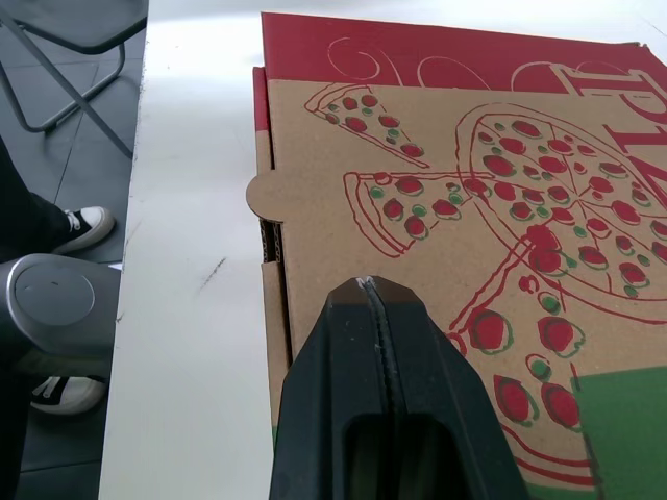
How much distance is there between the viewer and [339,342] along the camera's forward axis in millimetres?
69

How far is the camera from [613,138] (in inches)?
6.45

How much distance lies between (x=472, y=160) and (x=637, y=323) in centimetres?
7.2

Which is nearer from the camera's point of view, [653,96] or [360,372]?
[360,372]

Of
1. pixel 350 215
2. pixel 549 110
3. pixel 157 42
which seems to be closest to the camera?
pixel 350 215

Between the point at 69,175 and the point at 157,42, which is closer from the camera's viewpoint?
the point at 157,42

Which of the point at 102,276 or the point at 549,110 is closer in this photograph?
the point at 549,110

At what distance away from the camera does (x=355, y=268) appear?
114mm

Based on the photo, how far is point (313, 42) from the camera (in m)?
0.173

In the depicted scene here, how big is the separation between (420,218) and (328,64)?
0.083m

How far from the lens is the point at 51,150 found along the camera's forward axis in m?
1.210

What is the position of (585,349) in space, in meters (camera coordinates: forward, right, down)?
(0.107, 0.067, 0.026)

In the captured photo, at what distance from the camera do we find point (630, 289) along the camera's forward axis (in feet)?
0.395

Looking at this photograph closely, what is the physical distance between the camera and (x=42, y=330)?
0.986ft

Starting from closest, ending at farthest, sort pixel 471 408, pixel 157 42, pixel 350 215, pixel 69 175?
pixel 471 408, pixel 350 215, pixel 157 42, pixel 69 175

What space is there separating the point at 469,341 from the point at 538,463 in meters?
0.031

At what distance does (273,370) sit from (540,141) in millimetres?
131

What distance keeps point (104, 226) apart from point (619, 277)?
3.658 feet

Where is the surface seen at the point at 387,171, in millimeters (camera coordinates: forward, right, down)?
(137, 18, -27)

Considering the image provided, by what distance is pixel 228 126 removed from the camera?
0.270 m

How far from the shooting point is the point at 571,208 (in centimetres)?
13.7

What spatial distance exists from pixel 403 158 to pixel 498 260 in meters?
0.048

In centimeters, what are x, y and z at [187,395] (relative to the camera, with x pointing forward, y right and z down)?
(17.4, -6.3, 6.2)
